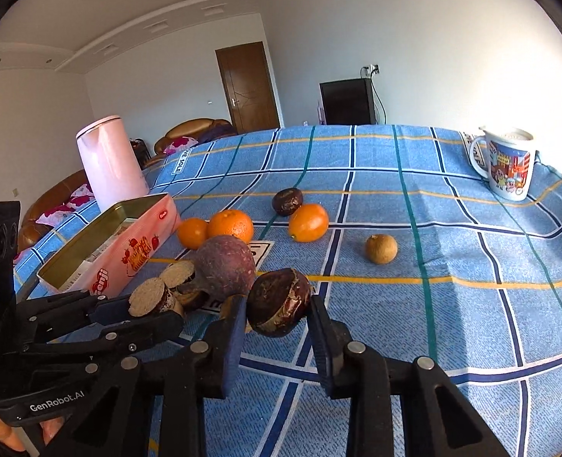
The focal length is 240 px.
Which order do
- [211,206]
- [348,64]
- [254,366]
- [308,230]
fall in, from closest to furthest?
[254,366] < [308,230] < [211,206] < [348,64]

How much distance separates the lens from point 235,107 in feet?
12.864

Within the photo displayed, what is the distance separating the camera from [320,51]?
6.329 feet

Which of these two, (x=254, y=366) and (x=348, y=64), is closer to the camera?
(x=254, y=366)

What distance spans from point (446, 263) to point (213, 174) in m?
0.421

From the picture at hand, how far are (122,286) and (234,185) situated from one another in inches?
9.81

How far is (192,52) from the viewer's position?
314.1 cm

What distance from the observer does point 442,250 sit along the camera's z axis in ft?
0.561

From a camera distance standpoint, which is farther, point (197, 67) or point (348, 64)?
point (197, 67)

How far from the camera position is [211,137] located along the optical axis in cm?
332.0

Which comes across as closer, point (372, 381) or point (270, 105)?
point (372, 381)

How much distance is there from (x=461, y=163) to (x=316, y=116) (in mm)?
2685

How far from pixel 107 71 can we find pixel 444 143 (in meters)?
5.062

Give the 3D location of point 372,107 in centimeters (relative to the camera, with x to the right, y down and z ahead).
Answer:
(61.2, -81.0, 134.6)

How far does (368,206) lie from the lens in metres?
0.260

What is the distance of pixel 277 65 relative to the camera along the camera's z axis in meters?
3.373

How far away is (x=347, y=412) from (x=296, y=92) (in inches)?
143.09

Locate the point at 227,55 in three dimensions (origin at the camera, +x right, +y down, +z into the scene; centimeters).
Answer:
(-94.5, -318.4, 337.9)

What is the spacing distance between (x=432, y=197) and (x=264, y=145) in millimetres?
321

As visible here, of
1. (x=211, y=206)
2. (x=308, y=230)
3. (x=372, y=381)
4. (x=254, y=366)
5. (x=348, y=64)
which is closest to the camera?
(x=372, y=381)

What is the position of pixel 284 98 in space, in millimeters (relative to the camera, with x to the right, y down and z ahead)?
(75, -2279, 3696)

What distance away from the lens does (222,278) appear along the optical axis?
150 mm

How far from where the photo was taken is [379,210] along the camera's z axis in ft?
0.816
